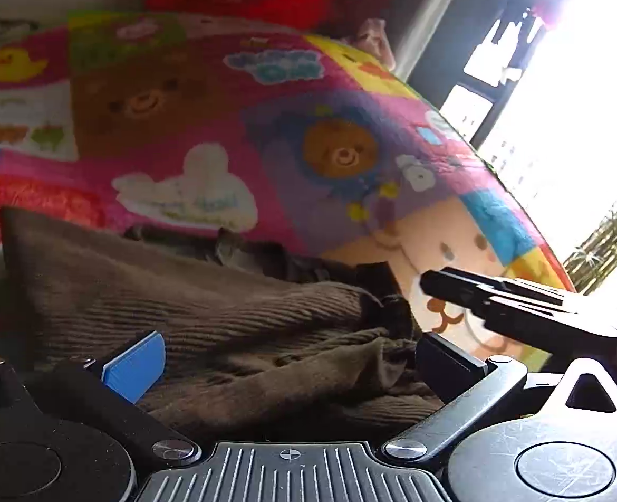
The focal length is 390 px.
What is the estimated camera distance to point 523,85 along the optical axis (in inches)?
92.95

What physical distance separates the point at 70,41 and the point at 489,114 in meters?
2.77

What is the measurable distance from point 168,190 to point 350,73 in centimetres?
32.7

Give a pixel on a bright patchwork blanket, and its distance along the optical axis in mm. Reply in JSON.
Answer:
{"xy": [193, 129], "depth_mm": 428}

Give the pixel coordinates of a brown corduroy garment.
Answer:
(203, 313)

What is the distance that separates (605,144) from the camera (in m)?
1.82

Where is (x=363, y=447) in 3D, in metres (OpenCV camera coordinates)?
(0.010, 0.035, 0.064)

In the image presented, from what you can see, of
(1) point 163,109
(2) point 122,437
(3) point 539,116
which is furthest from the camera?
(3) point 539,116

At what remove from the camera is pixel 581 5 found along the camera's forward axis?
155.9cm

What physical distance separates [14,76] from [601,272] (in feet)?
7.06

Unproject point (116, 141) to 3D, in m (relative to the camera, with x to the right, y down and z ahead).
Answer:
(-0.221, -0.126, 0.408)

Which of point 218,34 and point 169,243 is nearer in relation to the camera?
point 169,243

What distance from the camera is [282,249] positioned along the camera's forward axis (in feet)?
1.14

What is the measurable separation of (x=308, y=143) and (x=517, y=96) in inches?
105.50

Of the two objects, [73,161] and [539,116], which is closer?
[73,161]

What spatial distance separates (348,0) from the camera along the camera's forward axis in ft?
2.55

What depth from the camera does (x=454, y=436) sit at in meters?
0.07

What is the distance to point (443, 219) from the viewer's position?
419 millimetres

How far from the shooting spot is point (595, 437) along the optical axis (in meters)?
0.06
